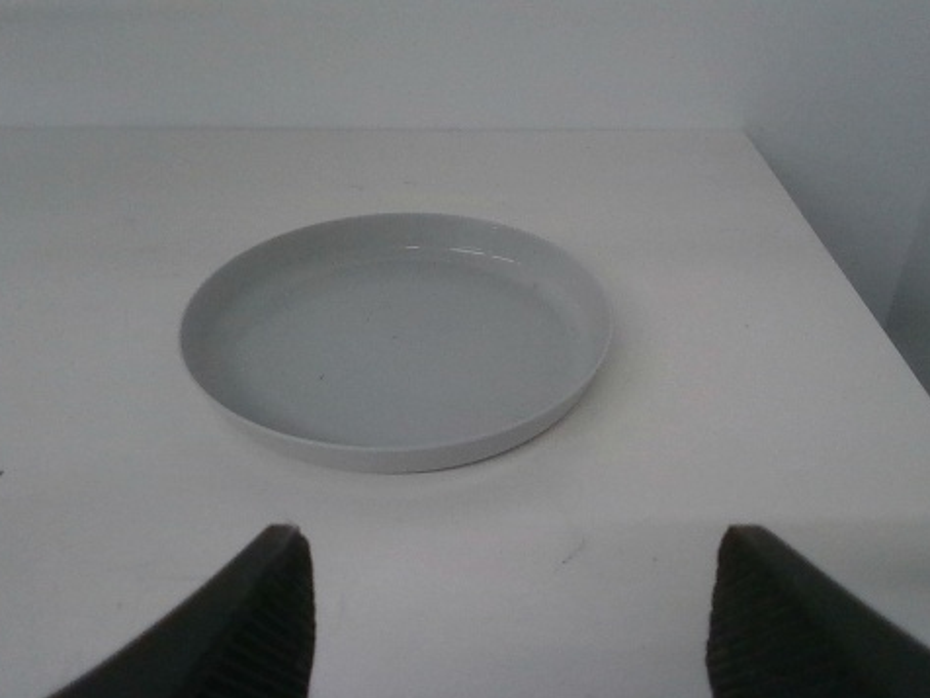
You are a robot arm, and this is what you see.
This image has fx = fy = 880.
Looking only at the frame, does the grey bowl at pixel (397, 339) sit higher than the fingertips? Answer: yes
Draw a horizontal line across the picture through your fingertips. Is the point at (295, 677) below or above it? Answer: below
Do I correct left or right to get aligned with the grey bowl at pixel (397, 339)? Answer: left
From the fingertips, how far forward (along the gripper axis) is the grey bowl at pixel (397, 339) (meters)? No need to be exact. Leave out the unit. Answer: 0.28
